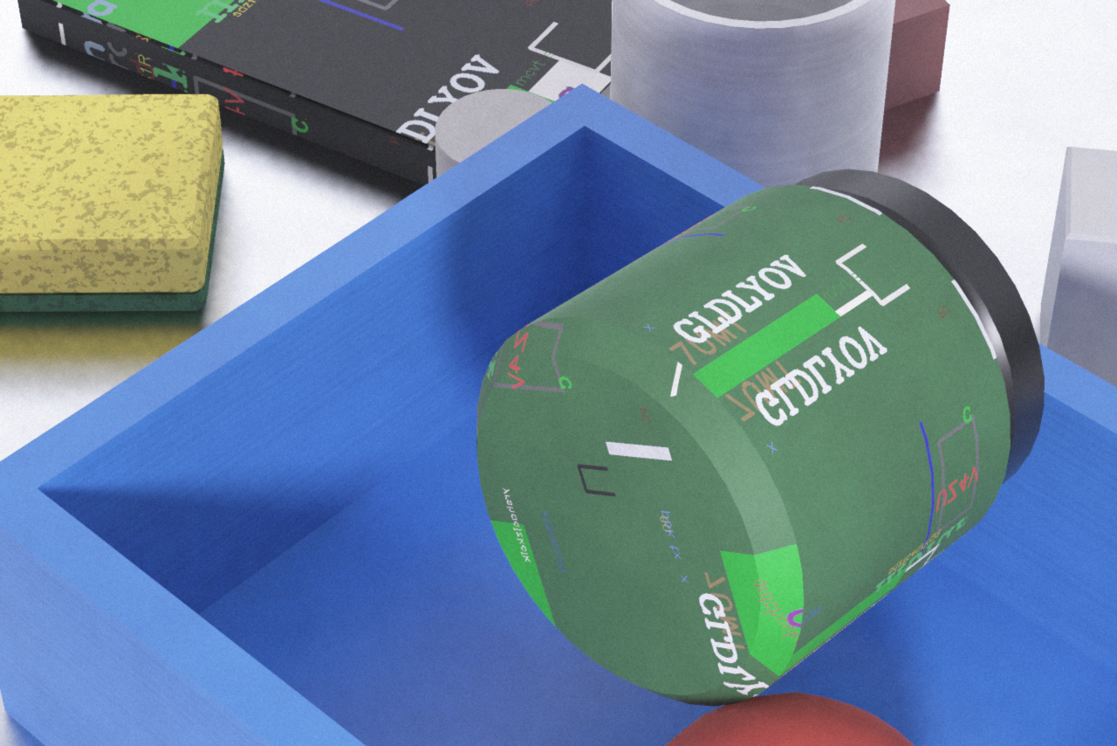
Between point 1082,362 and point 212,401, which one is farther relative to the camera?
point 1082,362

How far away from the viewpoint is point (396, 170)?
775 millimetres

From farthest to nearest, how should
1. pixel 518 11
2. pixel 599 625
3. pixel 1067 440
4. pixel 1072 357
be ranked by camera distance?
1. pixel 518 11
2. pixel 1072 357
3. pixel 1067 440
4. pixel 599 625

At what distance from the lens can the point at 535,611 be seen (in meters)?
0.649

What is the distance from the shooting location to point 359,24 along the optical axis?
2.639 ft

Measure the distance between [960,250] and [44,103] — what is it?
30.8cm

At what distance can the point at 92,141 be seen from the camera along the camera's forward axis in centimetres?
74.7

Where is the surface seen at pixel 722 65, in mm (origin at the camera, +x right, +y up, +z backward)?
(42, 79, -686)

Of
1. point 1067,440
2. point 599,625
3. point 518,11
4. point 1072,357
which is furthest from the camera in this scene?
point 518,11

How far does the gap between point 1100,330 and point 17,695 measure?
288 millimetres

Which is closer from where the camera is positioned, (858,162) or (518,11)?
(858,162)

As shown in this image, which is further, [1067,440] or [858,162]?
[858,162]

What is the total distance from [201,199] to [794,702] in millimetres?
266

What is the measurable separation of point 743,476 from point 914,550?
5.7 cm

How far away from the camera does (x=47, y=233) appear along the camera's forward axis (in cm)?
71.8

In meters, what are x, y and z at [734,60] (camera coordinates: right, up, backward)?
(0.045, 0.080, -0.684)

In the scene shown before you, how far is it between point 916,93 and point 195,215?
0.736 feet

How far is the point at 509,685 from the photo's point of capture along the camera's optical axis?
2.072 ft

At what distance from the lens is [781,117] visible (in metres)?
0.696

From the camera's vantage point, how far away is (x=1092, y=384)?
1.976ft

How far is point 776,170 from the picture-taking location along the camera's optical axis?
709mm

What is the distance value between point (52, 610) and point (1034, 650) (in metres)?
0.233

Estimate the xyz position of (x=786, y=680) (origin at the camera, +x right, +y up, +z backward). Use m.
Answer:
(0.054, -0.073, -0.632)
